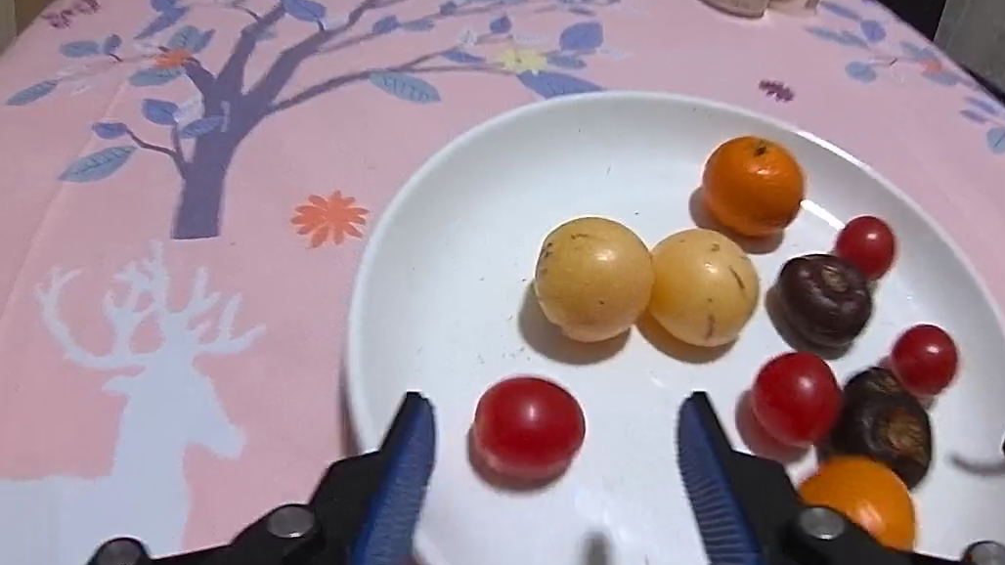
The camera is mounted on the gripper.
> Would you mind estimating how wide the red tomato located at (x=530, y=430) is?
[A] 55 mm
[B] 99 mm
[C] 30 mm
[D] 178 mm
[C] 30 mm
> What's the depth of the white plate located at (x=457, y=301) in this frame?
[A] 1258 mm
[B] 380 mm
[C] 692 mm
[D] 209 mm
[D] 209 mm
